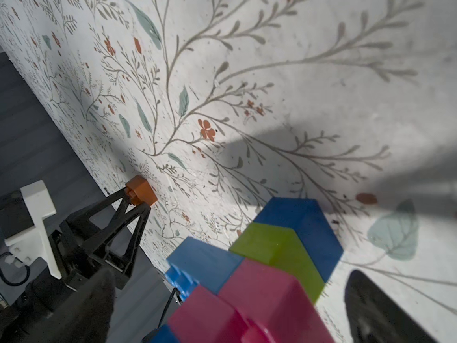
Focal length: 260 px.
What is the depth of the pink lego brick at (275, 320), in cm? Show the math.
True span ≈ 2.7 cm
Edges: (241, 341), (309, 300)
Span in pixels = √((309 - 241)² + (341 - 300)²) = 79 px
Depth = focal length × true span / span in pixels = 260 × 2.7 / 79 = 8.9 cm
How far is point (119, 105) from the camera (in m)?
0.259
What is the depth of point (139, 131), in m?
0.255
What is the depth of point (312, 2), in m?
0.081
